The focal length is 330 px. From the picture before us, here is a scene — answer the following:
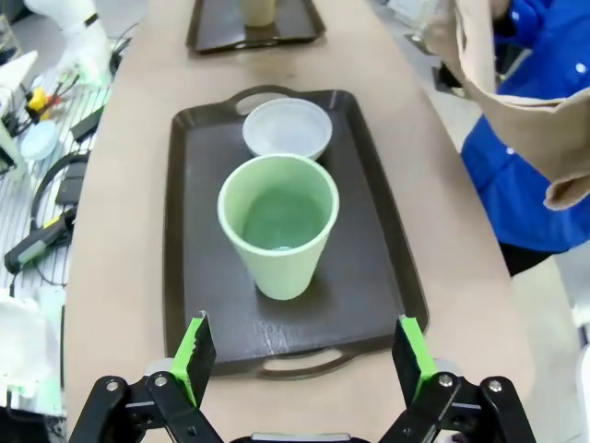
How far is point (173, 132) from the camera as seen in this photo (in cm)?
46.1

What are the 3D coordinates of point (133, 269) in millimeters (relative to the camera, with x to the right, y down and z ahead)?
(-212, 51, 390)

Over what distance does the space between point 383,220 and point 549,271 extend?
1.435 meters

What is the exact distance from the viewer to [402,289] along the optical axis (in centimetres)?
37.3

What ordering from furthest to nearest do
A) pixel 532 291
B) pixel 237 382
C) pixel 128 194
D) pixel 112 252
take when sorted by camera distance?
pixel 532 291 > pixel 128 194 > pixel 112 252 > pixel 237 382

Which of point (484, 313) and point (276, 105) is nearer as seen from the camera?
point (484, 313)

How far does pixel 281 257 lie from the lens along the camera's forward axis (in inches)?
8.94

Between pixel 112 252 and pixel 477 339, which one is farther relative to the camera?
pixel 112 252

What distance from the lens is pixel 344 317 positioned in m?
0.361

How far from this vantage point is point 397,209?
398mm

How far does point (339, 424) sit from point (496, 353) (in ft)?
0.686

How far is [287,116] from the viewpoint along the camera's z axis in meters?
0.452

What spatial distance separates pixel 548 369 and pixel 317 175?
1511 mm

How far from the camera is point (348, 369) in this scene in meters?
0.337

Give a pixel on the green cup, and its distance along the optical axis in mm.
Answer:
[278,222], 337 mm

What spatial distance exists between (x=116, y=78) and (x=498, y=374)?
0.825 m

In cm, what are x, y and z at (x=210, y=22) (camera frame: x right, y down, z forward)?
(-20.5, -47.9, 65.7)

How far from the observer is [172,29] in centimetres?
65.8
